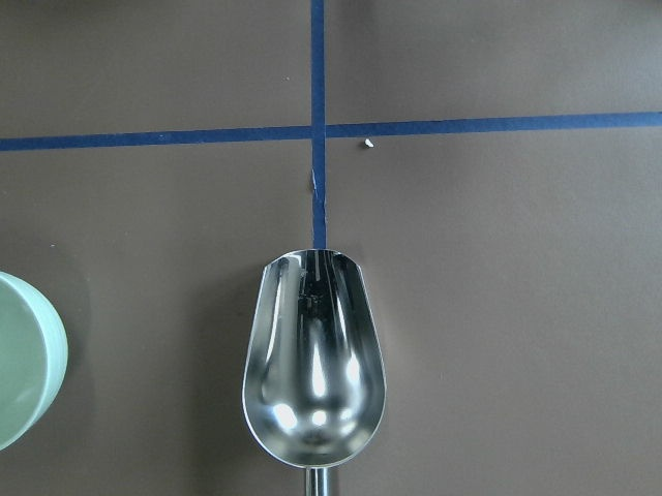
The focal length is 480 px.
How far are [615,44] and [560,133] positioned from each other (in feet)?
0.246

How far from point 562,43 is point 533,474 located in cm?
31.6

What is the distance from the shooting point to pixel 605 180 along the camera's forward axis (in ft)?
1.133

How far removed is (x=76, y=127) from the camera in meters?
0.382

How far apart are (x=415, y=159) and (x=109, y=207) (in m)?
0.242

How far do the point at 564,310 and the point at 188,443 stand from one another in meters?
0.302

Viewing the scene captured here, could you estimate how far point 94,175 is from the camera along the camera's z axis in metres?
0.380

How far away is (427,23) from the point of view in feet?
1.169

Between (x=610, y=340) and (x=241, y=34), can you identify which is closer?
(x=610, y=340)

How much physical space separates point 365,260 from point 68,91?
0.895 feet

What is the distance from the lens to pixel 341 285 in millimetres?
351

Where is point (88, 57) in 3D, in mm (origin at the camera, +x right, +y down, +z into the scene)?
(-194, -151, 380)

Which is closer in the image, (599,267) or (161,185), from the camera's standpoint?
(599,267)

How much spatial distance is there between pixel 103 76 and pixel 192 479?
1.069ft

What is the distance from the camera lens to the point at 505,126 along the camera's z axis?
352 mm

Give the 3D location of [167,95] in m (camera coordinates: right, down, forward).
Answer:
(-0.129, -0.118, 0.375)

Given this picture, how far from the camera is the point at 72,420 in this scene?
0.382m

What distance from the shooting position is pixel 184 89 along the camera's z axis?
37.4cm

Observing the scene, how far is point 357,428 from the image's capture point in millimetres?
331

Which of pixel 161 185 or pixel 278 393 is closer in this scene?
pixel 278 393

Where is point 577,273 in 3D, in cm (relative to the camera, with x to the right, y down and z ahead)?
(17.8, 2.0, 34.7)
